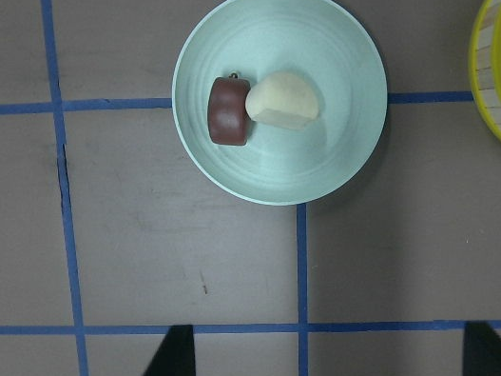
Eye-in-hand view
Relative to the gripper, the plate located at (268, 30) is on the left.
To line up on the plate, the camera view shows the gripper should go up.
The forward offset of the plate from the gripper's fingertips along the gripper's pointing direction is 27.8 centimetres.
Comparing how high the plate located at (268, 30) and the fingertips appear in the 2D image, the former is higher.
